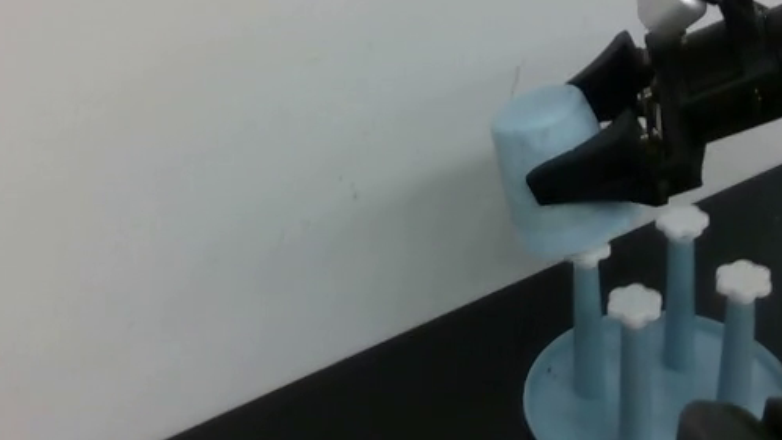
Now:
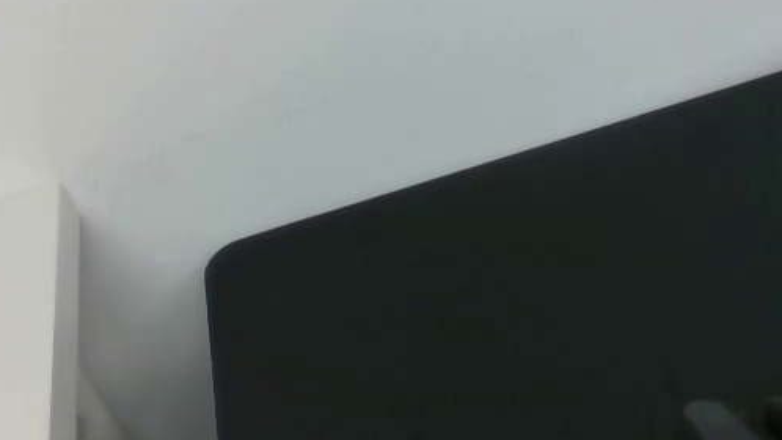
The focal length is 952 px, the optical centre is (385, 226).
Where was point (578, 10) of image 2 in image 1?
[265, 279]
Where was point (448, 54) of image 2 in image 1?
[138, 334]
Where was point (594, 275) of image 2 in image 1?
out of view
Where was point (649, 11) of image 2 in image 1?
[332, 273]
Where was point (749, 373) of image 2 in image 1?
out of view
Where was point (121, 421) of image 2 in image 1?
out of view
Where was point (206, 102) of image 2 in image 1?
out of view
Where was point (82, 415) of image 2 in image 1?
out of view
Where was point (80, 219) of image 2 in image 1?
out of view
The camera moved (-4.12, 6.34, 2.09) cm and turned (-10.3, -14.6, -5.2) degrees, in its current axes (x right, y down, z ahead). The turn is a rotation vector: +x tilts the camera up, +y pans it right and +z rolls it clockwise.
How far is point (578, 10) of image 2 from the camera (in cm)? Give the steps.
In image 1: (265, 279)
Lens distortion: small
With the camera's turn undone = (265, 279) rotated by (10.3, 14.6, 5.2) degrees = (513, 106)
Disparity in y = 106 - 10 = 96 px
Pixels from centre = 106 - 226 = -120 px
Depth = (focal length · move down - pixels from centre · move ahead) / disparity = (952 · 6.34 - (-120) · 2.09) / 96 = (6035.68 - (-250.8)) / 96 = 6286.48 / 96 = 65.5 cm
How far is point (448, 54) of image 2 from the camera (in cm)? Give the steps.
In image 1: (138, 334)
Lens distortion: small
With the camera's turn undone = (138, 334) rotated by (10.3, 14.6, 5.2) degrees = (386, 150)
Disparity in y = 150 - 54 = 96 px
Pixels from centre = 150 - 226 = -76 px
Depth = (focal length · move down - pixels from centre · move ahead) / disparity = (952 · 6.34 - (-76) · 2.09) / 96 = (6035.68 - (-158.84)) / 96 = 6194.52 / 96 = 64.5 cm
